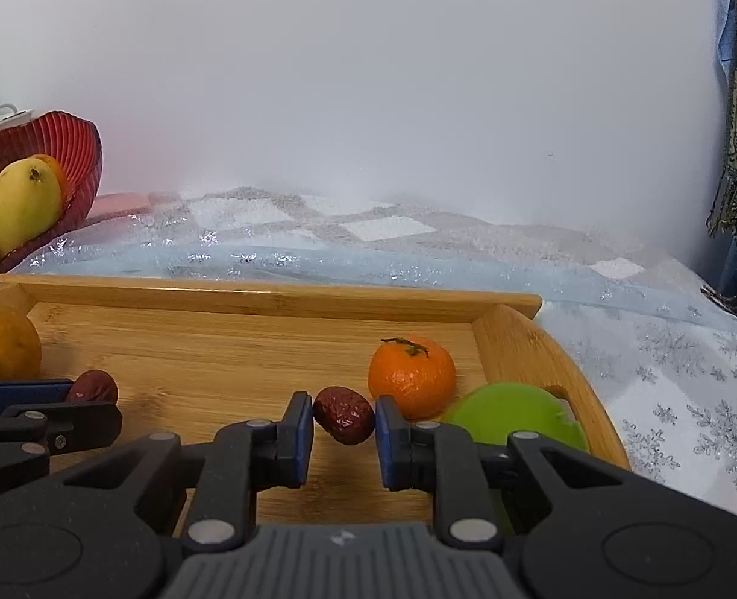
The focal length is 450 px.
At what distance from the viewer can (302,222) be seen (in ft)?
1.414

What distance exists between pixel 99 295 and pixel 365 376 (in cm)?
17.8

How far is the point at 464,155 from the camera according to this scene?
1.582ft

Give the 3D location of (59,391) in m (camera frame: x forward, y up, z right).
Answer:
(0.150, -0.038, -0.126)

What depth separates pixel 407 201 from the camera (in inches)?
20.42

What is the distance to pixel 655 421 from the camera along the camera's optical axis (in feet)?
0.686

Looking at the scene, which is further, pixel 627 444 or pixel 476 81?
pixel 476 81

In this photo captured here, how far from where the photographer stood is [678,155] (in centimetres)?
43.5

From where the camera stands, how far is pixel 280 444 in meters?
0.099

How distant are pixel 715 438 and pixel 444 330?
0.604 feet

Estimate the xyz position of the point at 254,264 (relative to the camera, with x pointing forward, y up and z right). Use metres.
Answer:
(0.305, 0.024, -0.079)

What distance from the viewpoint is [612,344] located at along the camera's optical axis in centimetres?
26.8

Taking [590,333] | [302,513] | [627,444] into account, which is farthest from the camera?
[590,333]

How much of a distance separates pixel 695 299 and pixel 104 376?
0.440m

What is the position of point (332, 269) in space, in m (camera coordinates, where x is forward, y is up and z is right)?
(0.311, 0.021, -0.025)

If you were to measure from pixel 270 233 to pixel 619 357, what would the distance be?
0.989 ft

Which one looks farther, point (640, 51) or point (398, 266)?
point (640, 51)

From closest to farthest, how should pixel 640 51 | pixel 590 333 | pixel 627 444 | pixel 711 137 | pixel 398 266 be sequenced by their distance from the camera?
pixel 627 444
pixel 590 333
pixel 398 266
pixel 640 51
pixel 711 137

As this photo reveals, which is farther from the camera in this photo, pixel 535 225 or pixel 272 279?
pixel 535 225

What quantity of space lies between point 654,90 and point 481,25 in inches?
8.57

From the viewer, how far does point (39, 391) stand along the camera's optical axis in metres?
0.140

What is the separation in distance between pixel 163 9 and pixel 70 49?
0.526ft

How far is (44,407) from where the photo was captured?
0.122 metres
